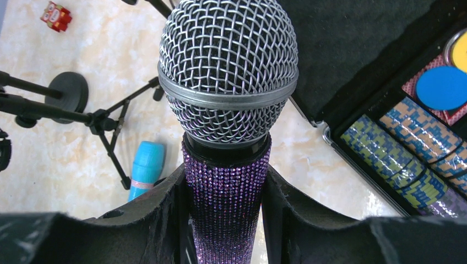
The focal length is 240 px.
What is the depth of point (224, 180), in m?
0.10
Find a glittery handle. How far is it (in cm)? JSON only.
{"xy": [224, 186], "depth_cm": 9.7}
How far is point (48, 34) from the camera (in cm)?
55.0
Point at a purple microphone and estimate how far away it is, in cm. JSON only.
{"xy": [227, 68], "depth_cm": 6.6}
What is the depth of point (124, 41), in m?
0.47
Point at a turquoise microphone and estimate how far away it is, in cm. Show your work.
Location: (148, 163)
Endpoints: (132, 170), (159, 174)
Span in the image = sqrt((159 - 132)^2 + (174 - 170)^2) = 27 px
Physical span: about 4.1 cm
Distance from the camera = focal length * physical span / span in the image = 240 * 4.1 / 27 = 36.4 cm
